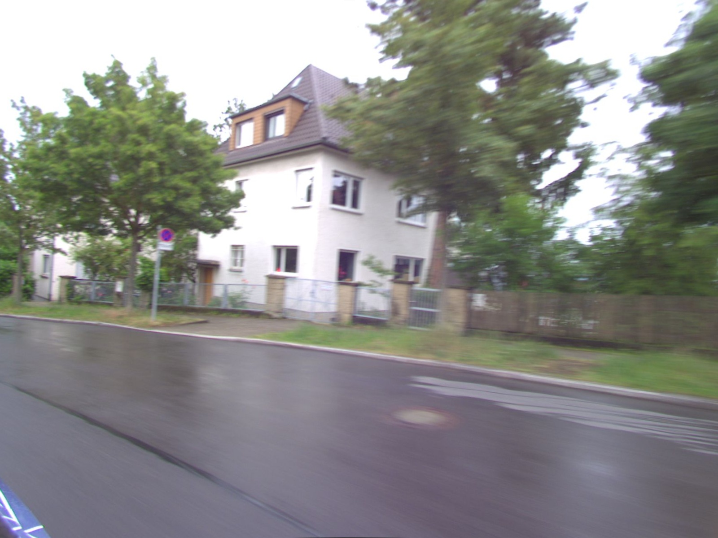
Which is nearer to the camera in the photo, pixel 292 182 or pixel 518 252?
pixel 518 252

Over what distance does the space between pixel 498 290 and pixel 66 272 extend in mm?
24111

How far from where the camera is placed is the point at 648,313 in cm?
955

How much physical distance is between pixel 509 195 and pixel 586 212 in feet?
11.3

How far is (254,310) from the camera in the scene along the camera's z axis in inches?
681

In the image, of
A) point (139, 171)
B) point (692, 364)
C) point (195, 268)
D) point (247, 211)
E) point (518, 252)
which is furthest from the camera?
point (195, 268)

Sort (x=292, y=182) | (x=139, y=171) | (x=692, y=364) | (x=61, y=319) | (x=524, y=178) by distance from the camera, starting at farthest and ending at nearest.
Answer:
1. (x=292, y=182)
2. (x=61, y=319)
3. (x=139, y=171)
4. (x=524, y=178)
5. (x=692, y=364)

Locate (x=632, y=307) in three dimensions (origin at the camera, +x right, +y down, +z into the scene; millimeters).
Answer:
(5884, 801, 9726)

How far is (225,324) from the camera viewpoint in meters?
15.1

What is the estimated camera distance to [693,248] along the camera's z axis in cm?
989

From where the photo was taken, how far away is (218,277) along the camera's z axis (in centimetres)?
2210

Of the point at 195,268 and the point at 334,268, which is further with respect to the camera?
the point at 195,268

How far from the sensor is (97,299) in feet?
75.3

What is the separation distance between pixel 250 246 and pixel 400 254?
6.97 metres

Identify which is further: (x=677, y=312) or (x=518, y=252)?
(x=518, y=252)

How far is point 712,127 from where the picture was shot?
207 inches

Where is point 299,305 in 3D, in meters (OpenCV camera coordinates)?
(-2.35, 1.42, 17.61)

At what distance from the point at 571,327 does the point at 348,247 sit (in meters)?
9.87

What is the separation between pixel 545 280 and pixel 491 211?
15.2 feet

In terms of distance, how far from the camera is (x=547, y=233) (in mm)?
11238

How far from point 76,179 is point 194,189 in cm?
317

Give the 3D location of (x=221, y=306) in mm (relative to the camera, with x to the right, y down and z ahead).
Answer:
(-6000, 1615, 19480)

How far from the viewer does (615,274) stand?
12.0 meters
